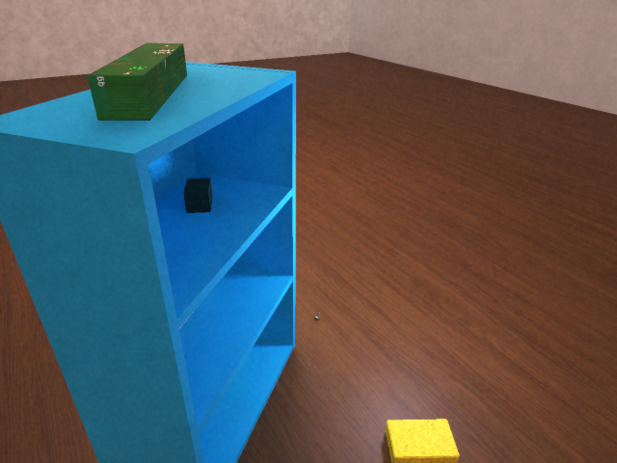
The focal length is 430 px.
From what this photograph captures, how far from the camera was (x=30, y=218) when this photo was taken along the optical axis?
400 millimetres

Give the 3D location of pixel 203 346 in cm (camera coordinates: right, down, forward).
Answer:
(-15.4, 17.0, 62.8)

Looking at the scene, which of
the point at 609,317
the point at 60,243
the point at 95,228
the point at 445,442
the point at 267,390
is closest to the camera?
the point at 95,228

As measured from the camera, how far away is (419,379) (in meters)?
0.820

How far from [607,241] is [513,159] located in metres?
0.656

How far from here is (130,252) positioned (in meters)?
0.377

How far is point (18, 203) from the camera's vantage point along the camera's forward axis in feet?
1.294

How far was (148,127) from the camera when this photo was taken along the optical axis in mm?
377

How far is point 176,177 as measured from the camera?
2.242 feet

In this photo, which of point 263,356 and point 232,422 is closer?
point 232,422

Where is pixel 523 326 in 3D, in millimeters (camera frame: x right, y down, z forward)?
(478, 212, 950)

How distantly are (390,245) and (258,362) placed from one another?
22.04 inches

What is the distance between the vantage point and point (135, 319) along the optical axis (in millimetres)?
424

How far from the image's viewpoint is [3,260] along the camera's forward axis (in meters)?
1.127

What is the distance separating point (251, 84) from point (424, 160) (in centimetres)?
139.2

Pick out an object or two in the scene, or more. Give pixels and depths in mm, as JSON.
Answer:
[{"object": "block", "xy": [198, 195], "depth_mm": 598}, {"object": "box", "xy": [138, 82], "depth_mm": 377}]

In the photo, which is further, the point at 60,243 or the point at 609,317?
the point at 609,317

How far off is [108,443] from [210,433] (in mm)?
168
